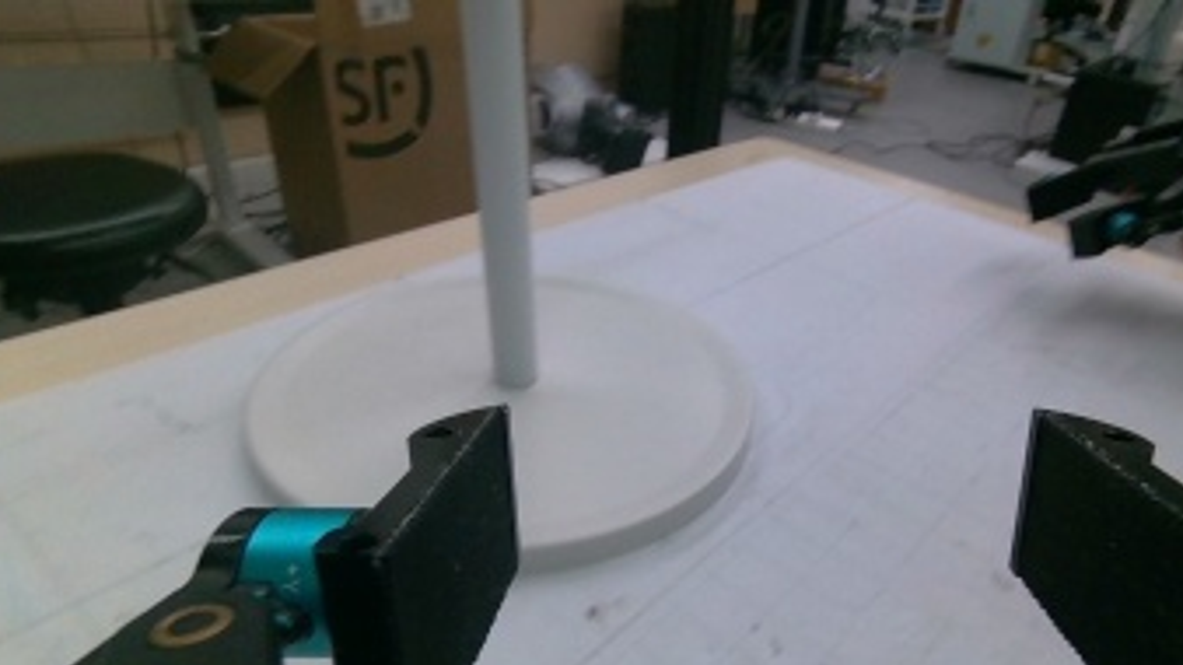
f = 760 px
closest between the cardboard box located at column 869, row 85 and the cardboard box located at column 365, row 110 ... cardboard box located at column 365, row 110
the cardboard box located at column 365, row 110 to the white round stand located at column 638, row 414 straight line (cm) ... 147.8
